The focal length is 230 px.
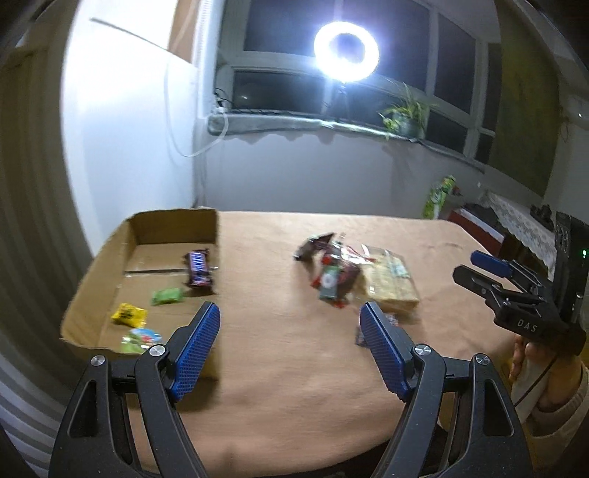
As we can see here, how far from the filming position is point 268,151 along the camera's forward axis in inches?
31.33

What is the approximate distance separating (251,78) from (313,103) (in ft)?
1.544

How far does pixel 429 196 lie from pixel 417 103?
48.1cm

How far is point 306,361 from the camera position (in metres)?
0.213

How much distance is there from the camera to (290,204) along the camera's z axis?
36.44 inches

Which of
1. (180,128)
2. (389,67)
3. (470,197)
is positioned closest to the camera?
(180,128)

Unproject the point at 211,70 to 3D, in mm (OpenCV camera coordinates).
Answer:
(-342, -758, 723)

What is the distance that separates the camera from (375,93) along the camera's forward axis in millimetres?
1317

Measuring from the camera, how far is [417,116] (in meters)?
0.763

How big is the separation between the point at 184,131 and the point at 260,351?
0.662 m

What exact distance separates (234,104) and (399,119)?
43.06 inches

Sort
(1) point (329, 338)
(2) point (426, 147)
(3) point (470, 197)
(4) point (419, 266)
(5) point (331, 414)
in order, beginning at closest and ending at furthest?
(5) point (331, 414) < (1) point (329, 338) < (4) point (419, 266) < (2) point (426, 147) < (3) point (470, 197)

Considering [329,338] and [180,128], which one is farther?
[180,128]

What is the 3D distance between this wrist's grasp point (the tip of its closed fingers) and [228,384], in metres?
0.127

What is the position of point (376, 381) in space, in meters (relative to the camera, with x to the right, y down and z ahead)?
(0.090, 0.145, 0.194)

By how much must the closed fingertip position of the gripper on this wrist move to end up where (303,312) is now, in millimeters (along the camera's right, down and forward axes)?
(17, 49, 141)

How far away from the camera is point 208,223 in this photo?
0.348 m

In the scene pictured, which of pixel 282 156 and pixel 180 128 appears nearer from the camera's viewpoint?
pixel 180 128

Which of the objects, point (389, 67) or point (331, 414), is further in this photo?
point (389, 67)

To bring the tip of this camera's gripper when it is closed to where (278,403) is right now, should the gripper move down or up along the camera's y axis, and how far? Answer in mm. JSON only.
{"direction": "down", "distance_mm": 113}

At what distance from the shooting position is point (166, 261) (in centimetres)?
31.2

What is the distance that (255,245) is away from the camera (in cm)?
38.3

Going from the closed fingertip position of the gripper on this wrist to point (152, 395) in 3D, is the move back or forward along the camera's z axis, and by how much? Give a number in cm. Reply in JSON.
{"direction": "back", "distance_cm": 8.3}

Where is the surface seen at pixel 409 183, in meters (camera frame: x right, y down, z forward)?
(0.576, -0.293, 0.952)

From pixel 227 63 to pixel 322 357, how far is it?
5.321 feet

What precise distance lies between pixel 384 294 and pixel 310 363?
0.124 meters

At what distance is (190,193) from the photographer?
73.7cm
